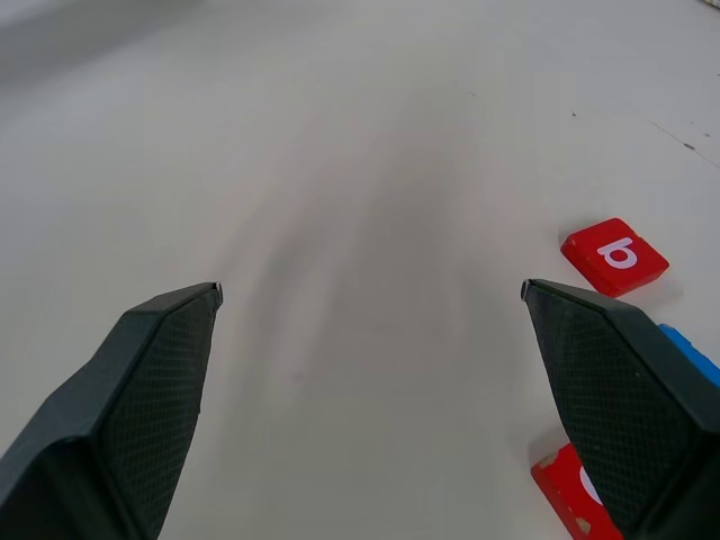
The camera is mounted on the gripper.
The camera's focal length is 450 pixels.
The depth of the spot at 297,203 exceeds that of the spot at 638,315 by 132 millimeters.
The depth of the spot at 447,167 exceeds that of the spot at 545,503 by 92 millimeters.
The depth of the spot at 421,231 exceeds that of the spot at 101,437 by 140 millimeters.
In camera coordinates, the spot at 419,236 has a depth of 194 millimeters.
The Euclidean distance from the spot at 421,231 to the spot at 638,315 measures 126 millimeters.
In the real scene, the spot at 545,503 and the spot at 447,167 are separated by 152 millimeters, point to point.
